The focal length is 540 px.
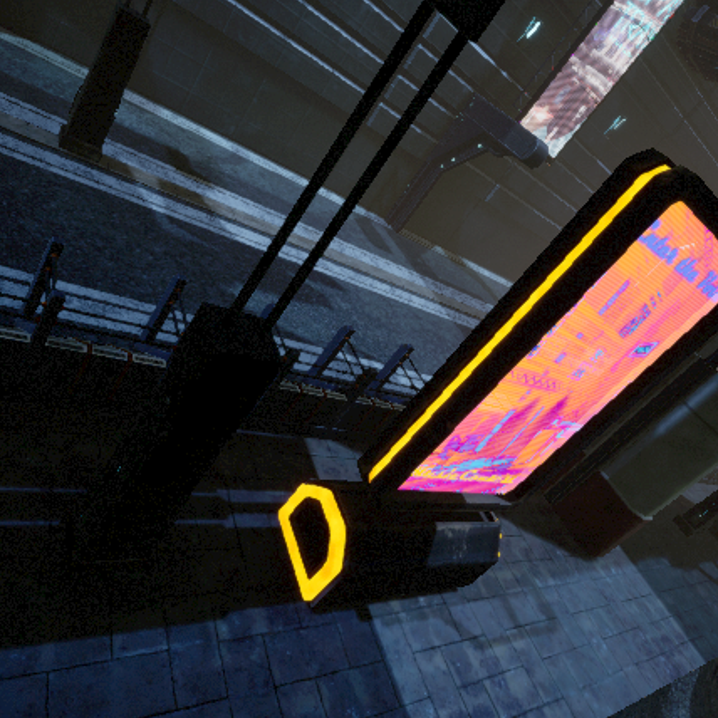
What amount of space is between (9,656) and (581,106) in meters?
21.0

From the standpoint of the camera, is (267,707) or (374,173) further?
(267,707)

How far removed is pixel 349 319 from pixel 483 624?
19.8ft

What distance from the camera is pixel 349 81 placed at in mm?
14728

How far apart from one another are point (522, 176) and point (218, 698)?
19174 mm

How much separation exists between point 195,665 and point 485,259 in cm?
2005

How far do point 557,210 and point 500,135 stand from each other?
24.3 ft

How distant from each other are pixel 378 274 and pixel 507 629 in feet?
29.6

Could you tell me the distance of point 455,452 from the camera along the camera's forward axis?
361 inches

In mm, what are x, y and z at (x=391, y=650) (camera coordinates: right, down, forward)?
(343, 2904, 5543)

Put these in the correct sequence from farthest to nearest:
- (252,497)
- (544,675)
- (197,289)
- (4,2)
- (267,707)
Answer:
1. (4,2)
2. (197,289)
3. (544,675)
4. (252,497)
5. (267,707)

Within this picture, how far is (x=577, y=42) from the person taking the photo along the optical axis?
624 inches

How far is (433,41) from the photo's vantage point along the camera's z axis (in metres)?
14.7

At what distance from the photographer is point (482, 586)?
279 inches

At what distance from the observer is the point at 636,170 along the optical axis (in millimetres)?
3525

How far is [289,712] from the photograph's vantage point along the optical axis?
14.9 ft

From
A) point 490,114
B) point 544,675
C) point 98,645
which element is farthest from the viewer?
point 490,114

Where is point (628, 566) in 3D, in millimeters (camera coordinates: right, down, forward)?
(4989, 3788, 9935)

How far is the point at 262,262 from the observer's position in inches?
123

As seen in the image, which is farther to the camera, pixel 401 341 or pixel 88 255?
pixel 401 341

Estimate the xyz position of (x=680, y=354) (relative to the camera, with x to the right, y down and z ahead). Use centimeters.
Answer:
(317, -6, 518)

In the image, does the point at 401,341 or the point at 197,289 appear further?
the point at 401,341

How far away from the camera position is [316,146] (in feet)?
52.2
